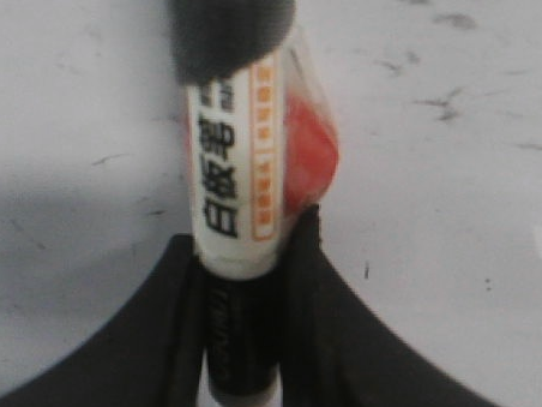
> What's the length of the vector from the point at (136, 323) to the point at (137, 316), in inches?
Looks like 0.1in.
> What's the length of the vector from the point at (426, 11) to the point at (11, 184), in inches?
Looks like 3.7in.
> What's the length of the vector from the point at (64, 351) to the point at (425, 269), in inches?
Looks like 3.8in.
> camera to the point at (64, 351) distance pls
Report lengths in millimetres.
Approximately 161mm.
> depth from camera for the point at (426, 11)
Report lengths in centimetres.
It's roughly 10.2cm from the lens.
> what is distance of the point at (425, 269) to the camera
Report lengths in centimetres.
I'd say 13.5cm.
